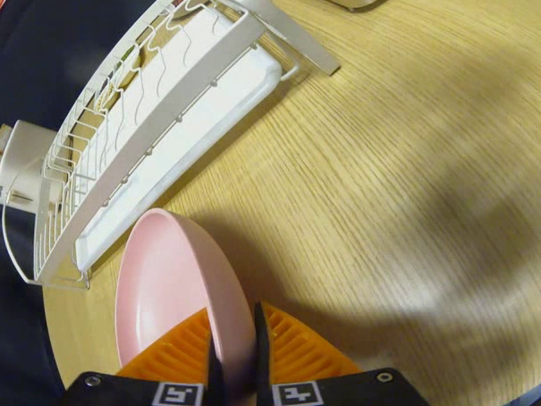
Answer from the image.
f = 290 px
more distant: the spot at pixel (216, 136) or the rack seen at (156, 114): spot at pixel (216, 136)
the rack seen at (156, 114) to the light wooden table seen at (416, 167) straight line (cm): 14.2
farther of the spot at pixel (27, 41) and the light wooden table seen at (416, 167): spot at pixel (27, 41)
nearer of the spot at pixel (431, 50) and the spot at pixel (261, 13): spot at pixel (261, 13)
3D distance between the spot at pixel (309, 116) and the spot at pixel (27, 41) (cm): 71.4
